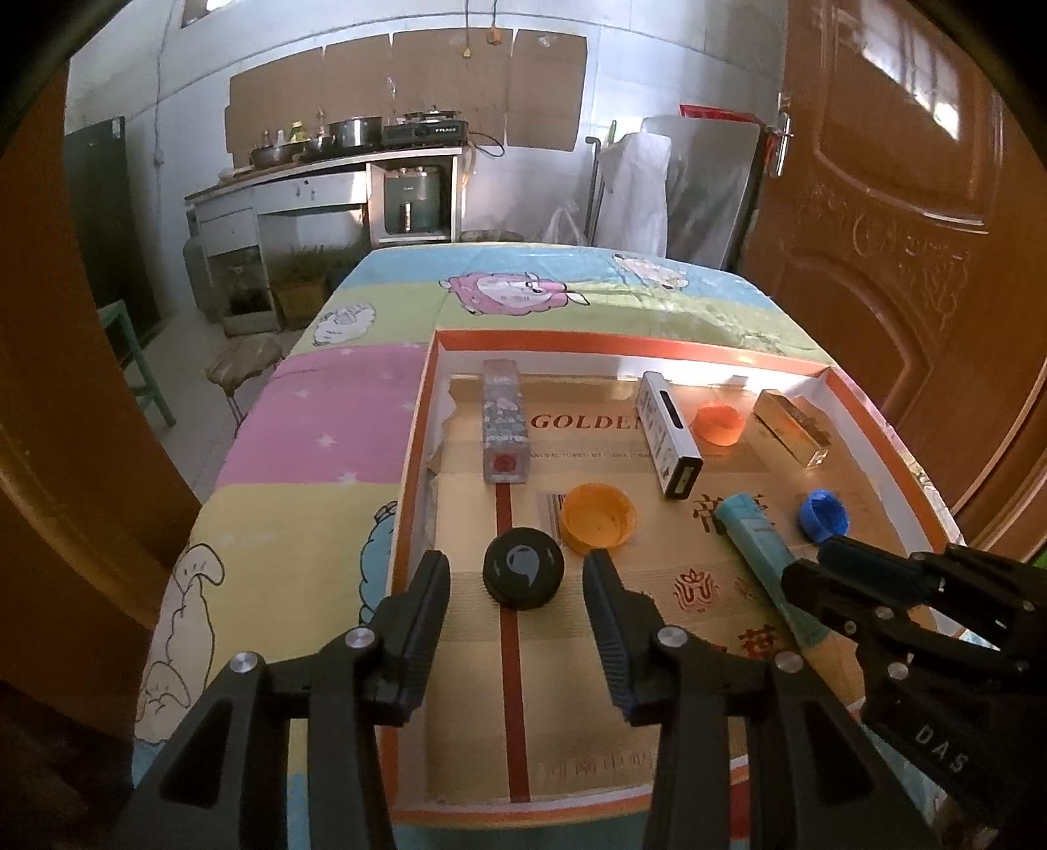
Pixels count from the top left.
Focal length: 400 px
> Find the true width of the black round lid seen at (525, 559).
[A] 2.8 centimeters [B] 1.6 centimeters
[A] 2.8 centimeters
